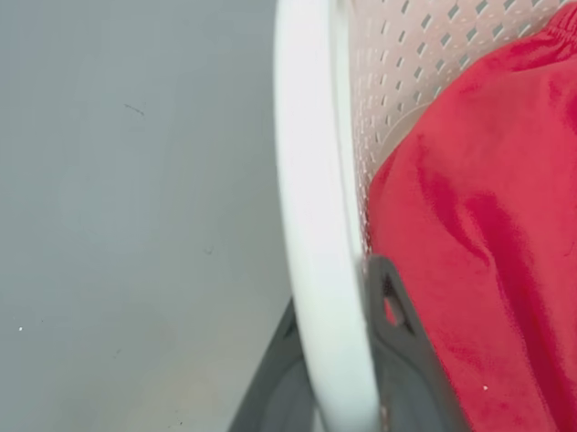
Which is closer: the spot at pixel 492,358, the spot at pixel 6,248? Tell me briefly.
The spot at pixel 492,358 is nearer the lens.

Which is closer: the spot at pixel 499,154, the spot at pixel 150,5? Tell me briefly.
The spot at pixel 499,154 is nearer the lens.

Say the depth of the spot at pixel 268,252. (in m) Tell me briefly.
Somewhere near 0.383 m.

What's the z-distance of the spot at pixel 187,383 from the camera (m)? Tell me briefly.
0.364 m, roughly.

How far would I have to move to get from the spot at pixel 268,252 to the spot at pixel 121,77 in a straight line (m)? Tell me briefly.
approx 0.204 m

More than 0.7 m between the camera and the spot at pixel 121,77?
No

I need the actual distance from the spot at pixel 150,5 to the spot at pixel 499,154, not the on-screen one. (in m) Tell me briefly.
Estimated: 0.376 m.

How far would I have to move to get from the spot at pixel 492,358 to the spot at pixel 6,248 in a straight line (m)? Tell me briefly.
approx 0.394 m

